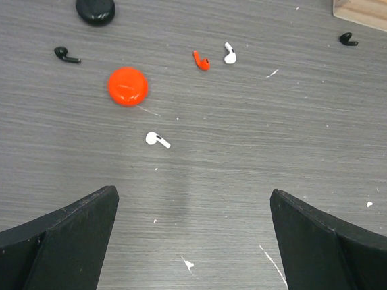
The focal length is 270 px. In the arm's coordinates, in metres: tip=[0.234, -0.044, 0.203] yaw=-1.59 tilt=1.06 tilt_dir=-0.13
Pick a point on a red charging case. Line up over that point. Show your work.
Red charging case: pixel (127, 85)
Spot straight below the gripper: (166, 200)
Error right in the picture ≈ -0.053 m
Error up in the picture ≈ 0.140 m
Picture right, in the arm's axes = (cos(yaw), sin(yaw)) = (cos(-1.59), sin(-1.59)) = (-0.019, -1.000)
Picture up, in the arm's axes = (-sin(yaw), cos(yaw)) = (1.000, -0.019)
Move = error right × picture right + error up × picture up = -0.053 × (-0.019, -1.000) + 0.140 × (1.000, -0.019) = (0.141, 0.050) m
New position = tip + move = (0.234, -0.044) + (0.141, 0.050) = (0.375, 0.006) m
Length of the move = √(0.141² + 0.050²) = 0.150 m
Lined up already (within 0.02 m)? 0.150 ≥ 0.02, so no
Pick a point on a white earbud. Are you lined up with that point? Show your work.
White earbud: pixel (157, 140)
Spot straight below the gripper: (166, 200)
Error right in the picture ≈ -0.013 m
Error up in the picture ≈ 0.076 m
Picture right, in the arm's axes = (cos(yaw), sin(yaw)) = (cos(-1.59), sin(-1.59)) = (-0.019, -1.000)
Picture up, in the arm's axes = (-sin(yaw), cos(yaw)) = (1.000, -0.019)
Move = error right × picture right + error up × picture up = -0.013 × (-0.019, -1.000) + 0.076 × (1.000, -0.019) = (0.076, 0.012) m
New position = tip + move = (0.234, -0.044) + (0.076, 0.012) = (0.310, -0.032) m
Length of the move = √(0.076² + 0.012²) = 0.077 m
Lined up (within 0.02 m)? 0.077 ≥ 0.02, so no
